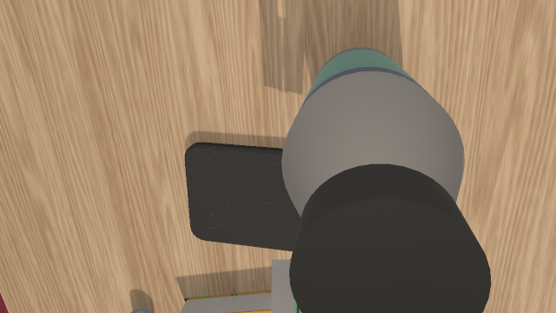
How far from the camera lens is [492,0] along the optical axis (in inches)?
6.66

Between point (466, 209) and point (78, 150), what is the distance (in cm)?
24.9

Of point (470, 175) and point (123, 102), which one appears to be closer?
point (470, 175)

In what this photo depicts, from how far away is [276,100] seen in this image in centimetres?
20.5

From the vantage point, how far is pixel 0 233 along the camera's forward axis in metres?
0.28

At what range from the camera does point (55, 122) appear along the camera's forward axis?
0.778 feet

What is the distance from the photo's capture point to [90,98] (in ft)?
0.74

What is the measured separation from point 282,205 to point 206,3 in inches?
4.84

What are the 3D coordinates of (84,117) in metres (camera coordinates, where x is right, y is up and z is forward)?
(-0.125, 0.025, 0.232)

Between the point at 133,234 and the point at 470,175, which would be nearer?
the point at 470,175

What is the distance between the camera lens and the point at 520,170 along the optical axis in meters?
0.20

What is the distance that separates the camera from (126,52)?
8.31 inches

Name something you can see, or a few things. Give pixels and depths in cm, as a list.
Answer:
- bottle (379, 209): 5.1 cm

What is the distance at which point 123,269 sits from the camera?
0.897 feet

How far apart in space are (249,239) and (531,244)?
6.59 inches

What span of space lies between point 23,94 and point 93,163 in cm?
6.2

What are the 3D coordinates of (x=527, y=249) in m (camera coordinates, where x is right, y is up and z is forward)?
(0.146, -0.055, 0.210)

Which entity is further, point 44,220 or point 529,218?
point 44,220
